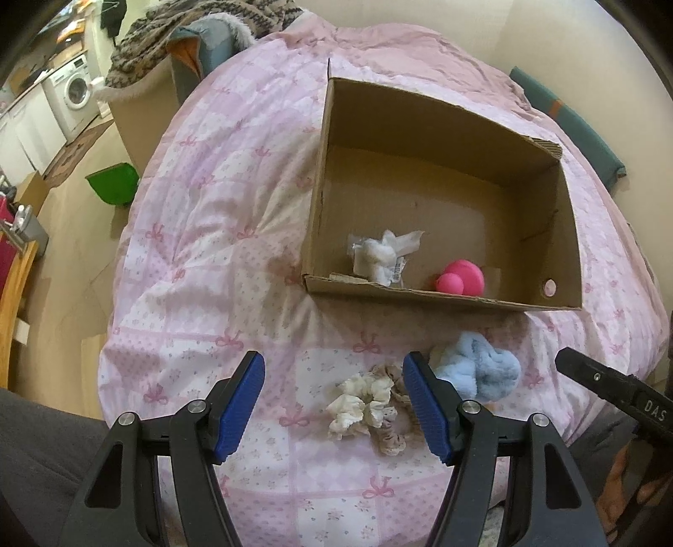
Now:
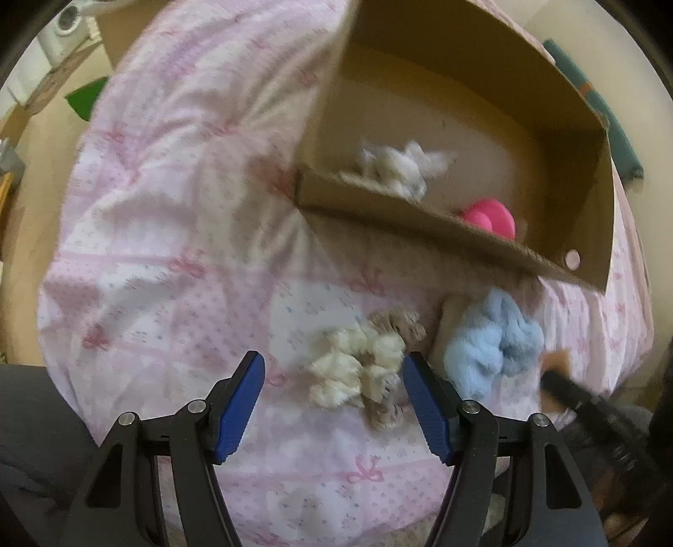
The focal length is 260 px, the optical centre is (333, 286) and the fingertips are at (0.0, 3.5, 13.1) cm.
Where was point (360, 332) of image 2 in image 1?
[361, 379]
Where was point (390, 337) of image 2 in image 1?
[383, 380]
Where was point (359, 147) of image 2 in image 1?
[348, 241]
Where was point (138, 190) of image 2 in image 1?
[185, 284]
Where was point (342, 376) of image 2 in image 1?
[348, 409]
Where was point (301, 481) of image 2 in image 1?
[325, 498]
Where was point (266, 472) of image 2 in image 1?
[296, 492]
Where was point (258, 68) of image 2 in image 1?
[263, 176]
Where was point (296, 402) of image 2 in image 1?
[319, 438]
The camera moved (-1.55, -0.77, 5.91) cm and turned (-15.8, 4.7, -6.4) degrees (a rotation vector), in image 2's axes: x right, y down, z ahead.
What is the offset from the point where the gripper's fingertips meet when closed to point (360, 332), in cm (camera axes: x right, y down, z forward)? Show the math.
Same point in image 1: (361, 379)
Lens distortion: small
With the camera's turn undone = (361, 379) rotated by (15.8, -4.7, 6.4) degrees = (332, 305)
Parallax in x = 332 - 360 = -28 px
Pixels from centre = 332 - 333 = -1 px
Depth = (focal length · move right - pixels from centre · move ahead) / parallax = (260 · (-1.55) - (-1) · 5.91) / (-28) = (-403 - (-5.91)) / (-28) = -397.09 / (-28) = 14.2 cm
Right of the camera = (x - centre x) · depth / focal length = (360 - 333) · 14.2 / 260 = 1.5 cm
Down from the camera = (y - centre y) · depth / focal length = (332 - 286) · 14.2 / 260 = 2.5 cm
From the fingertips = (right, down, depth) - fingertips = (1.5, 2.5, 14.2) - (0.0, 3.5, 13.1) = (1.5, -1.0, 1.1) cm
Between the fingers? maybe
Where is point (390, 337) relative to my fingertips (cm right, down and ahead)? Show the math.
Same point in image 1: (383, 380)
Lens distortion: small
With the camera's turn undone = (383, 380) rotated by (15.8, -4.7, 6.4) degrees = (353, 307)
Parallax in x = 353 - 390 = -37 px
Pixels from centre = 353 - 333 = 20 px
Depth = (focal length · move right - pixels from centre · move ahead) / parallax = (260 · (-1.55) - 20 · 5.91) / (-37) = (-403 - 118.2) / (-37) = -521.2 / (-37) = 14.1 cm
Right of the camera ≈ 3.2 cm
Down from the camera ≈ 2.9 cm
From the fingertips = (right, down, depth) - fingertips = (3.2, 2.9, 14.1) - (0.0, 3.5, 13.1) = (3.2, -0.6, 1.0) cm
Between the fingers? maybe
